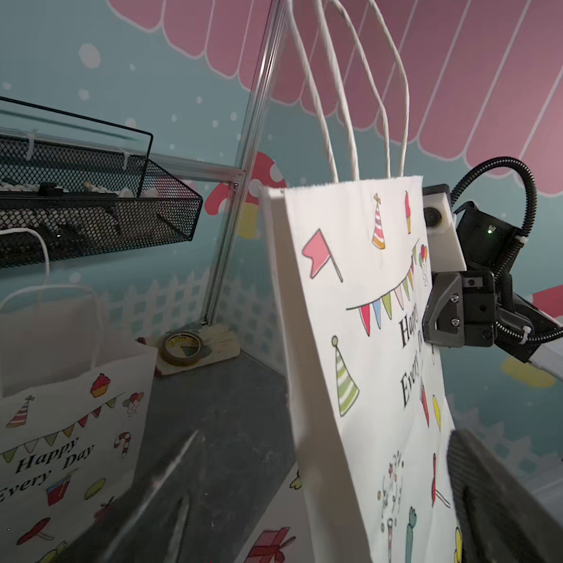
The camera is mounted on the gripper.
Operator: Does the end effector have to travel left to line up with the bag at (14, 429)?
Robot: yes
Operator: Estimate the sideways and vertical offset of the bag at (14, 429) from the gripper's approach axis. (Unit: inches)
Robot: left: 10.9, down: 6.2
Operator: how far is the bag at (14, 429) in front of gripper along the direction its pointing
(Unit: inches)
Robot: 5.1
